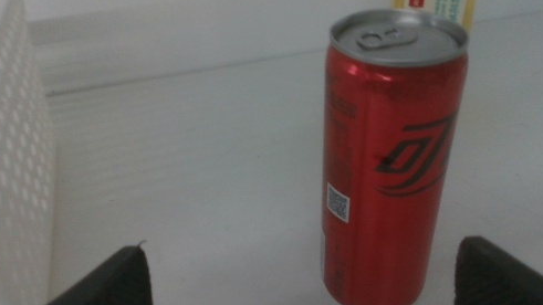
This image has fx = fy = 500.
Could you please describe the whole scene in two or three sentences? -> A tall red drink can with a dark logo and a small QR code stands on a pale surface, towards the right of the view. A white object with a pattern of small holes or dots is at the left edge, and part of a yellowish item shows behind the can. Two dark gripper fingertips reach in from the bottom of the picture.
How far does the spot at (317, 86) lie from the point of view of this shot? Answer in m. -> 0.482 m
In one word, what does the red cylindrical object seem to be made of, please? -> Metal
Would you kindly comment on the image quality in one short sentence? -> The image is rather soft and grainy, with dull, greyish lighting.
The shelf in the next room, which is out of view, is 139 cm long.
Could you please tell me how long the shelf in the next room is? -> It is 139 cm long.
